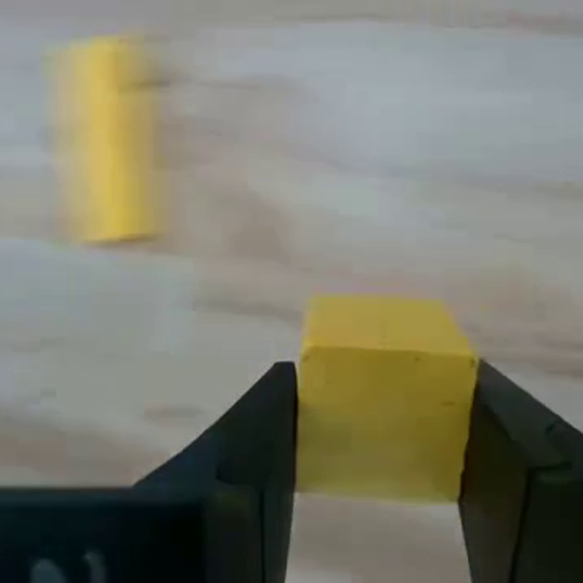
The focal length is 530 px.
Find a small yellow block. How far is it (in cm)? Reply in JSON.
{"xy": [381, 389], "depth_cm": 8.6}
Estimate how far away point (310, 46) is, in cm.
22.7
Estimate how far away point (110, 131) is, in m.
0.260
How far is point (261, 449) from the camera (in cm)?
6.9
